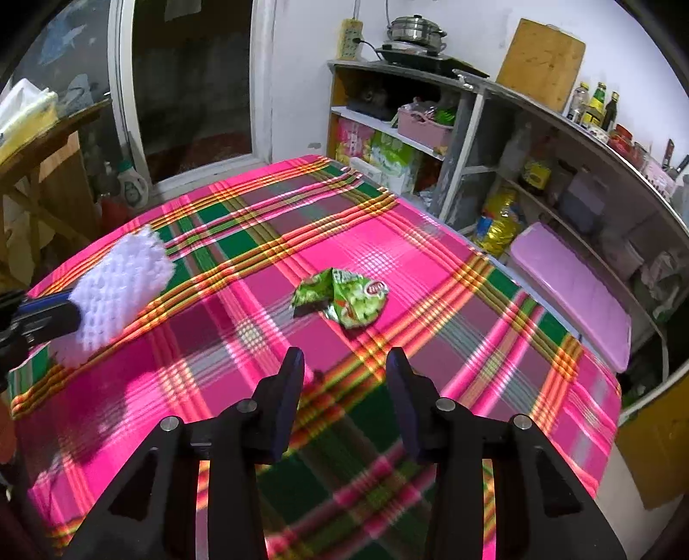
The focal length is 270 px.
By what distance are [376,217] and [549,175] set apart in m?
0.89

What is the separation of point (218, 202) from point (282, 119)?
0.99m

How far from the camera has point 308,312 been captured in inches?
8.16

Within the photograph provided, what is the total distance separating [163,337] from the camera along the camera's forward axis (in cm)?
17.6

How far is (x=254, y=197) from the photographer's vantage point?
0.31 meters

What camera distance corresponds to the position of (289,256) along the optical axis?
24.8 centimetres

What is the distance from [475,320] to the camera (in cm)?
21.6

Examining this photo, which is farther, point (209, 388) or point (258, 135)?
point (258, 135)

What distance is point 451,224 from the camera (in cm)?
101.8

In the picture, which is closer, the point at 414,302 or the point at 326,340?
the point at 326,340

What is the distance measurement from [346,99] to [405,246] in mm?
1167

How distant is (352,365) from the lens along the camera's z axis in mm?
182

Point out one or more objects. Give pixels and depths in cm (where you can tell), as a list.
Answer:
- pink lidded bin (572, 288)
- crumpled green snack wrapper (345, 300): 17.1 cm
- wooden stand (48, 172)

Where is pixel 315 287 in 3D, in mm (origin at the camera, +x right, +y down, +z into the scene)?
(-19, -1, 184)

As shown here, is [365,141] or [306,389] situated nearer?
[306,389]

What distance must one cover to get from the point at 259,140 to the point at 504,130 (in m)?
1.09

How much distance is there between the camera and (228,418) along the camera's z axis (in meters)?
0.07

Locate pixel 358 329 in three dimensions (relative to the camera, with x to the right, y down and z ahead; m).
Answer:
(0.012, 0.031, 0.201)
